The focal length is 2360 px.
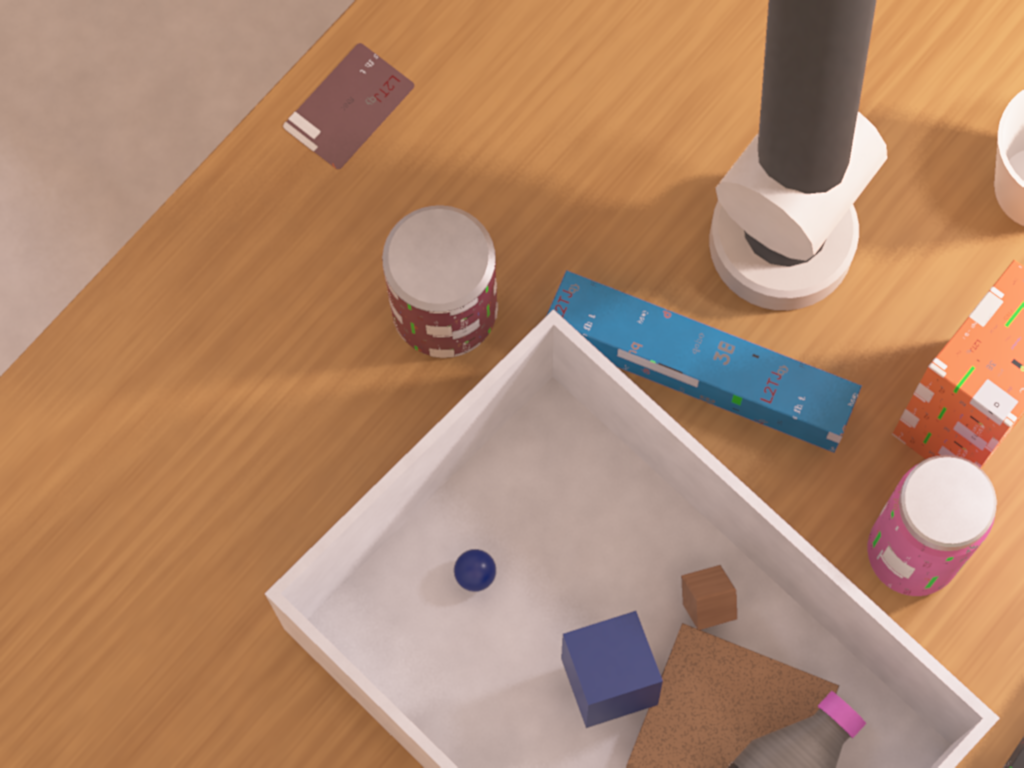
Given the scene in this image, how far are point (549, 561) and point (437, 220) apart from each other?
0.244m

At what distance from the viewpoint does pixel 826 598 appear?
1.522 metres

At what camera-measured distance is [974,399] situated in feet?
4.813

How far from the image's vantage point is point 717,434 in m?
1.628

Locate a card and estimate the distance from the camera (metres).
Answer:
[349, 106], 1.700 metres

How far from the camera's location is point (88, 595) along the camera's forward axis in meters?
1.600

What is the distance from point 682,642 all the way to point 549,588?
0.325 feet

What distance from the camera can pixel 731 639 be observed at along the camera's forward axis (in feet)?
5.197

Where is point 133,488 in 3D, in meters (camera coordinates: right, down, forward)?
(-0.260, 0.072, 1.621)

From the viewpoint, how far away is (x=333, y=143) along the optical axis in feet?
5.550

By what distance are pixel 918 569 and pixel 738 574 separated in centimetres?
13.5

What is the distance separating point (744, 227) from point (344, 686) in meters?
0.403

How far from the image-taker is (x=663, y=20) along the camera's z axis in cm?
171.8

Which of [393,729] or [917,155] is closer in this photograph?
[393,729]

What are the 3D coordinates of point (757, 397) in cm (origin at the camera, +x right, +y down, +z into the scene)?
(16.5, 0.9, 159.0)

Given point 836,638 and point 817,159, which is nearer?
point 817,159

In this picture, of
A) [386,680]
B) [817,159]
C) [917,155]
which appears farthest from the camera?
[917,155]

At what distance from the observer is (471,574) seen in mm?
1570

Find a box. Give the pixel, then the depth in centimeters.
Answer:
[973,381], 147.0 centimeters
